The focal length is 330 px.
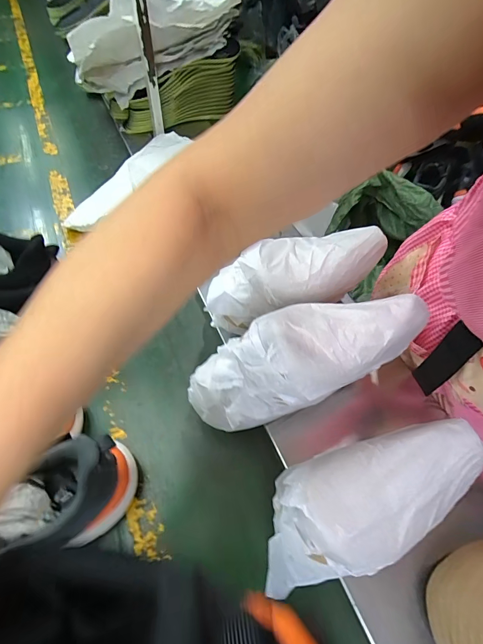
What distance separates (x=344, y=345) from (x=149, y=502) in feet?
0.973

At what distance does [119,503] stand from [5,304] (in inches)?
11.81

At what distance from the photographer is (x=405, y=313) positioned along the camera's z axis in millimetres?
363

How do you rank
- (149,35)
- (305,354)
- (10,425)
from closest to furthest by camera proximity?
(10,425) < (305,354) < (149,35)

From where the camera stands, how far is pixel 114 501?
0.372 m

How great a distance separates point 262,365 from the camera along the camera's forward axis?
1.047ft

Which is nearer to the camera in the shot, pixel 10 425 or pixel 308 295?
pixel 10 425

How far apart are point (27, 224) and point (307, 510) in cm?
72.1

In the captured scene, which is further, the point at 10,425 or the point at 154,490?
the point at 154,490

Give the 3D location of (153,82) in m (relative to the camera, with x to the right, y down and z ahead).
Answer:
(-0.203, -0.551, 0.728)

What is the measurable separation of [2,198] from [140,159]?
30.6cm

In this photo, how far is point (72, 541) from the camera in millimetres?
342

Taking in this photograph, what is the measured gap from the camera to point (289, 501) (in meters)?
0.324

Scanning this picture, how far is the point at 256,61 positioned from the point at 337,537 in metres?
2.677

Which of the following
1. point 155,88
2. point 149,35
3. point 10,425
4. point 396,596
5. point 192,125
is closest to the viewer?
point 10,425

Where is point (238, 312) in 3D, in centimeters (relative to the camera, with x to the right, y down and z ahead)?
(-0.3, -1.4, 43.6)

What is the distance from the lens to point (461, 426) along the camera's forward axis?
0.347 m

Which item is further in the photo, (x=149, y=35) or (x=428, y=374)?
(x=149, y=35)

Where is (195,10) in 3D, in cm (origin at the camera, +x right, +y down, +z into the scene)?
(-9.7, -65.5, 65.7)

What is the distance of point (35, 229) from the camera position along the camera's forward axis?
2.162ft

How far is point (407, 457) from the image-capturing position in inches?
13.23

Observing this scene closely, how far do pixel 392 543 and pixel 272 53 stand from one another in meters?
2.876

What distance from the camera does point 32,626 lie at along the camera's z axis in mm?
156
